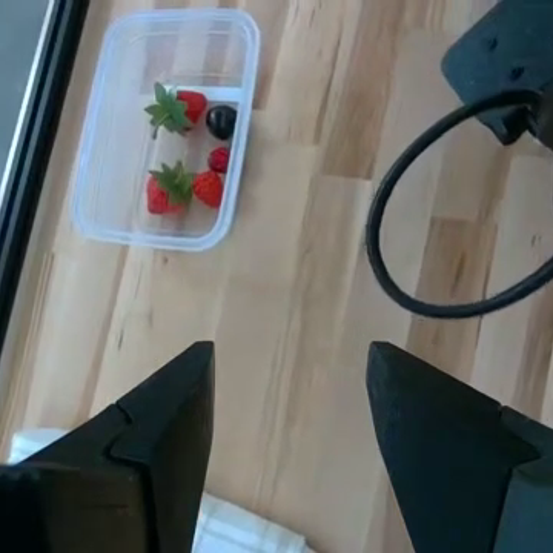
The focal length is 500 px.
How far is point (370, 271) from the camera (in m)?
0.35
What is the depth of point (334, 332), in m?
0.35
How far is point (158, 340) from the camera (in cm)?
37.9
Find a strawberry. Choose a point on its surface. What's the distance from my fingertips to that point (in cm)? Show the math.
Where the fingertips would meet: pixel (301, 367), depth ≈ 11.0 cm
Strawberry: pixel (168, 183), depth ≈ 38.8 cm
Ahead = object depth − fingertip depth = 38.8 − 11.0 = 27.8 cm
Right of the fingertips ≈ -7.8 cm
Down from the fingertips ≈ -9.5 cm
Total distance = √(ahead² + right² + down²) = √(27.8² + (-7.8)² + (-9.5)²) = 30.4 cm
